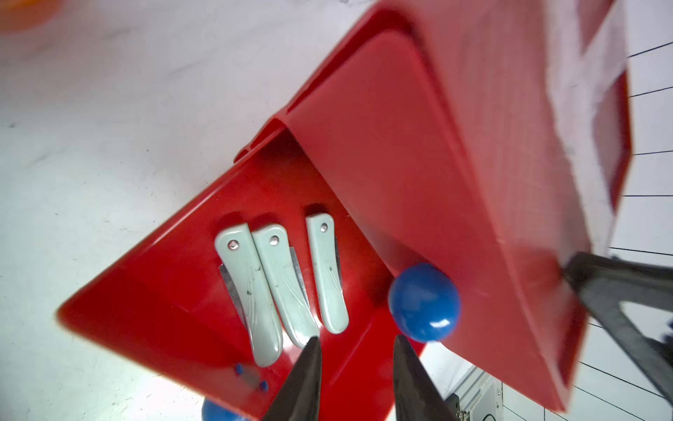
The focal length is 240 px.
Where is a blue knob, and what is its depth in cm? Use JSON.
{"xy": [423, 302], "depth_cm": 9.5}
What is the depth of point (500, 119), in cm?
6.9
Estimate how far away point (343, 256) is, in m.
0.20
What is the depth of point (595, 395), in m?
0.46
